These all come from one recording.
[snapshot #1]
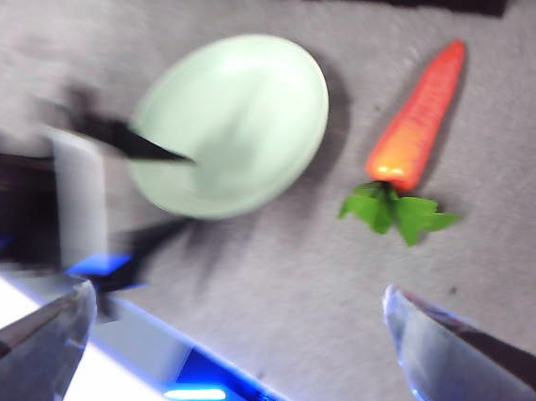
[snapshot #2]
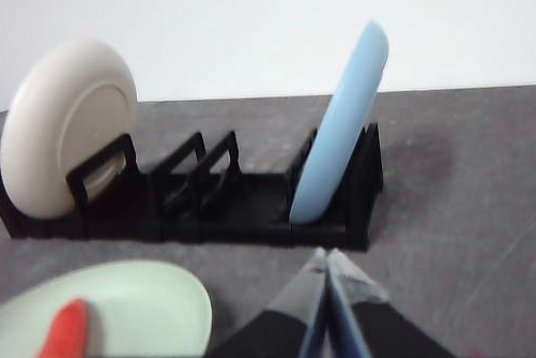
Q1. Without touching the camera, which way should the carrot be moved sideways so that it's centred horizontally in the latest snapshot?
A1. right

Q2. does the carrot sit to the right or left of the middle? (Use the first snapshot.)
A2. right

